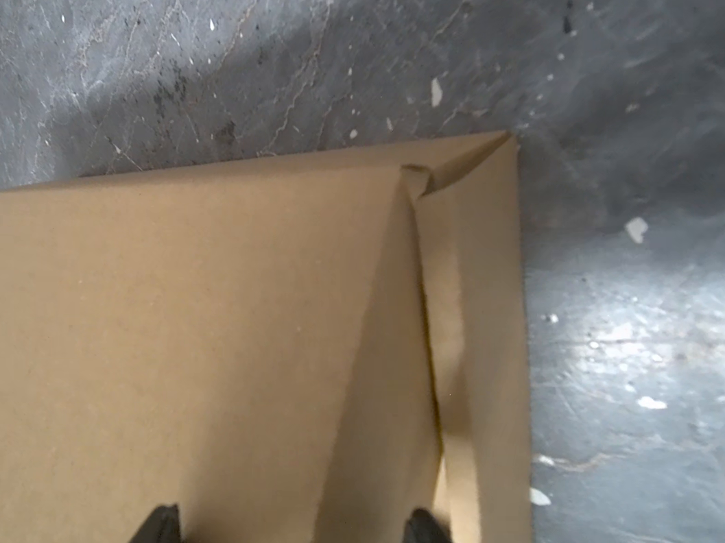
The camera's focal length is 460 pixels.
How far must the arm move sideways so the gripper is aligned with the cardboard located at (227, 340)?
Left by 1.7 centimetres
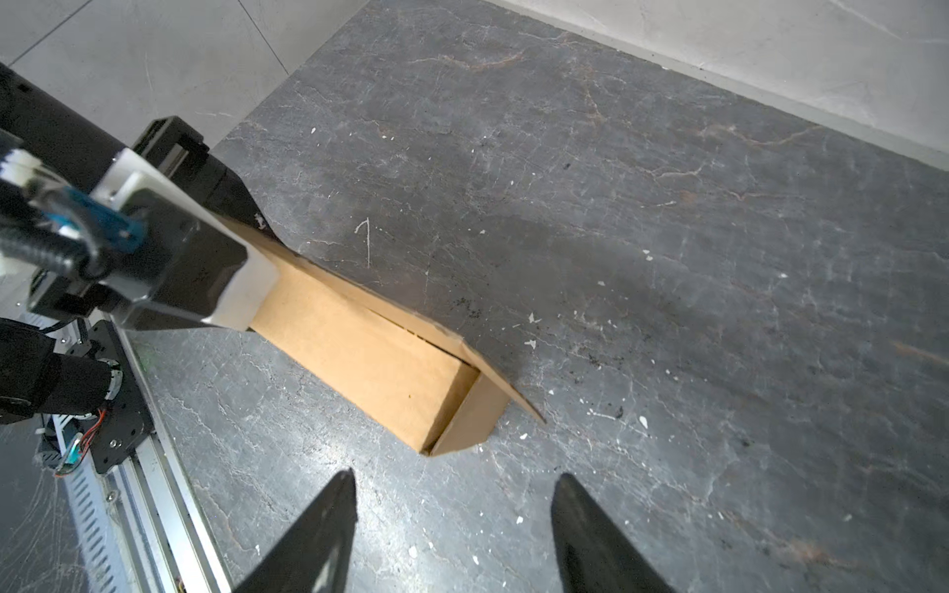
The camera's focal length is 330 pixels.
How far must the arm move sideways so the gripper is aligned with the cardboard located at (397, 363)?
Left by 3.1 centimetres
